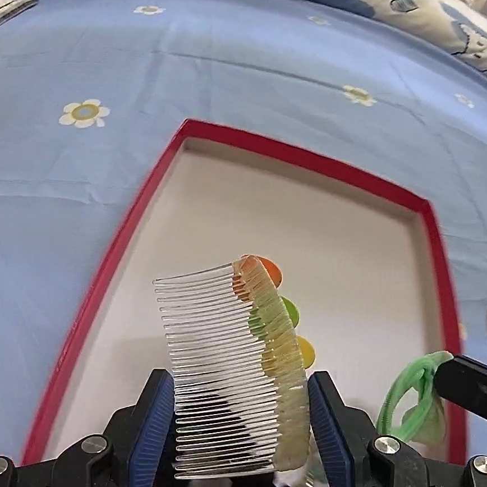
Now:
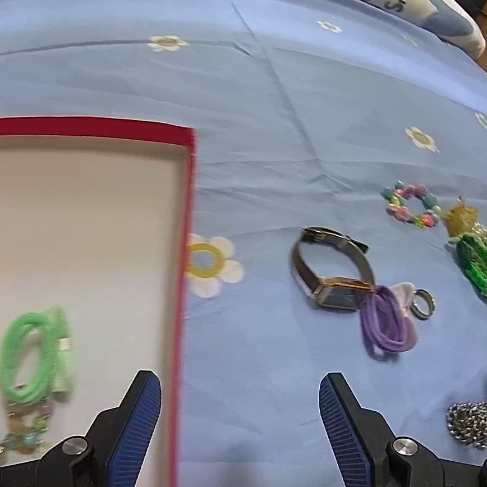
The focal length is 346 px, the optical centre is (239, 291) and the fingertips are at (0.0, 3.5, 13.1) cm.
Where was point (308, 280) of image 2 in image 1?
out of view
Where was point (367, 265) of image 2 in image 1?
out of view
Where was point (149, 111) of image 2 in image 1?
[374, 168]
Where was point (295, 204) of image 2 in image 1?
[483, 279]
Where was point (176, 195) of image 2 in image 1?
[416, 258]
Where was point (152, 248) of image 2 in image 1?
[411, 303]
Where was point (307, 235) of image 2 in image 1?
out of view
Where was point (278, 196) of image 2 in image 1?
[474, 271]
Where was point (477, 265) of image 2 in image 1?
out of view
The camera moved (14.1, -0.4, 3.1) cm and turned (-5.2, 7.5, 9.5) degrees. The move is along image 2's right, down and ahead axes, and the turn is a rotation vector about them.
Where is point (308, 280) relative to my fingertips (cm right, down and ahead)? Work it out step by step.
Match in image 1: out of view, so can't triangulate
Depth ≈ 21.5 cm
Right of the camera = (x - centre x) * depth / focal length = (308 - 239) * 21.5 / 346 = 4.3 cm
Down from the camera = (y - centre y) * depth / focal length = (280 - 291) * 21.5 / 346 = -0.7 cm
Offset = (right, down, depth) - fingertips = (4.3, -0.7, 21.5) - (0.0, 3.5, 13.1) = (4.3, -4.2, 8.4) cm
Between the fingers? no
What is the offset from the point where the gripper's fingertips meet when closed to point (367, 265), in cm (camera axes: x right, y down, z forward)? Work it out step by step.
Match in image 1: out of view, so can't triangulate
Depth ≈ 23.2 cm
Right of the camera ≈ 9.0 cm
Down from the camera ≈ -1.8 cm
Offset = (right, down, depth) - fingertips = (9.0, -1.8, 23.2) - (0.0, 3.5, 13.1) = (9.0, -5.3, 10.1) cm
Between the fingers? no
